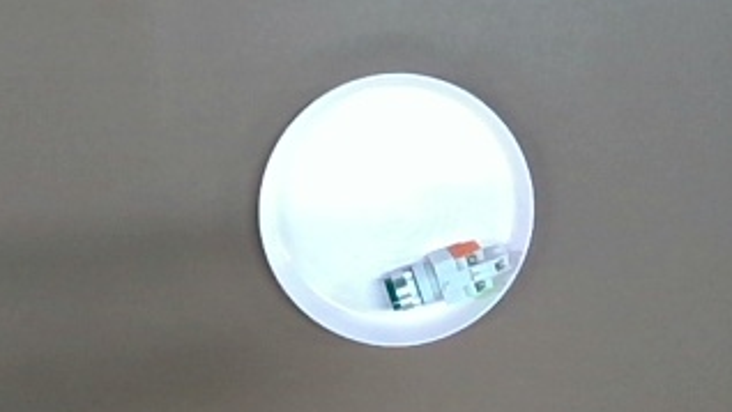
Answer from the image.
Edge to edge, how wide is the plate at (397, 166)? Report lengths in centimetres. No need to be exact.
~19 centimetres
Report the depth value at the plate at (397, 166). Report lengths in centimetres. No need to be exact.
~60 centimetres
